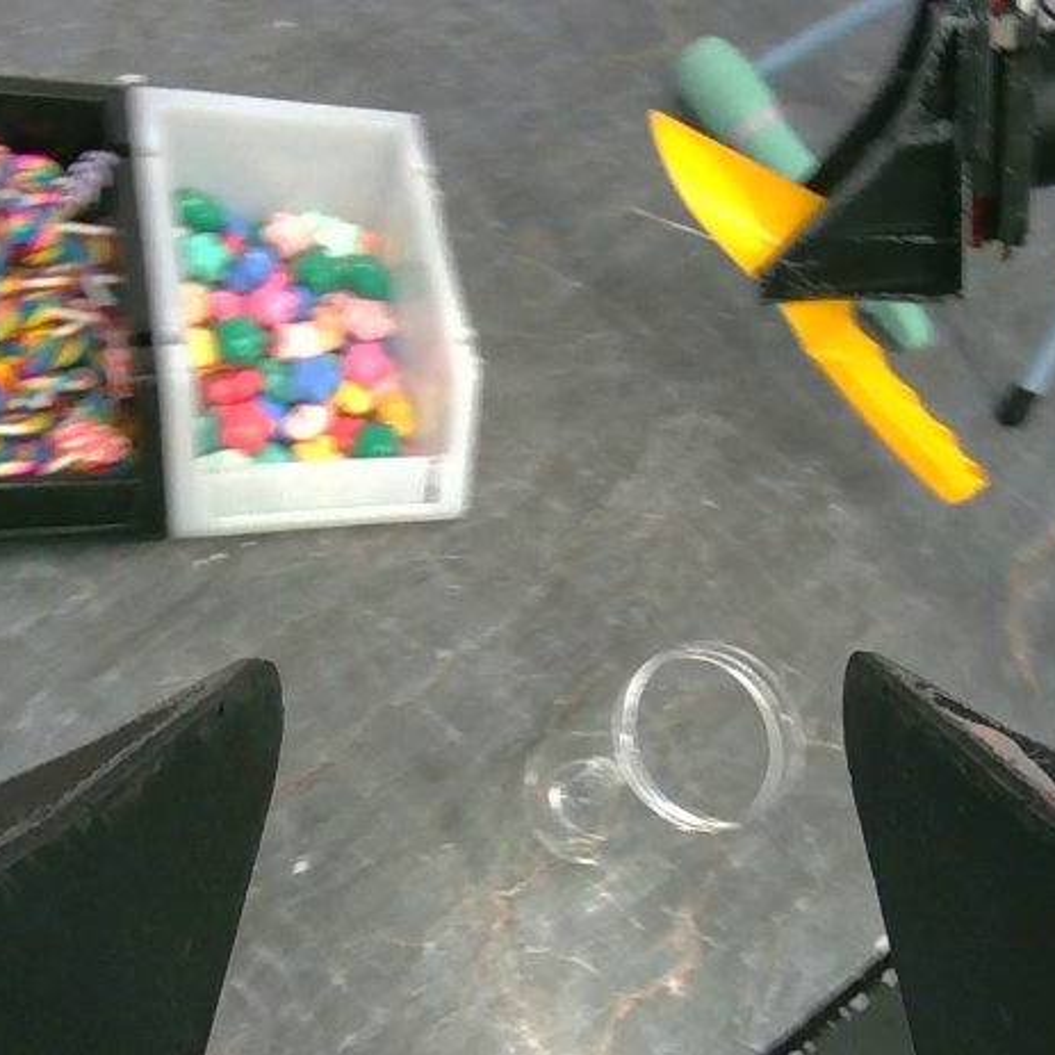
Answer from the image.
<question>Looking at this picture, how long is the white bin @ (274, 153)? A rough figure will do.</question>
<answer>7 in</answer>
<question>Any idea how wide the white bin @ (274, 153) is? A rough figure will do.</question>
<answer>5 in</answer>
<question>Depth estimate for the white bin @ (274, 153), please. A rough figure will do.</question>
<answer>17 in</answer>
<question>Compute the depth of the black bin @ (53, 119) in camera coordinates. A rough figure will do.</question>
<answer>15 in</answer>
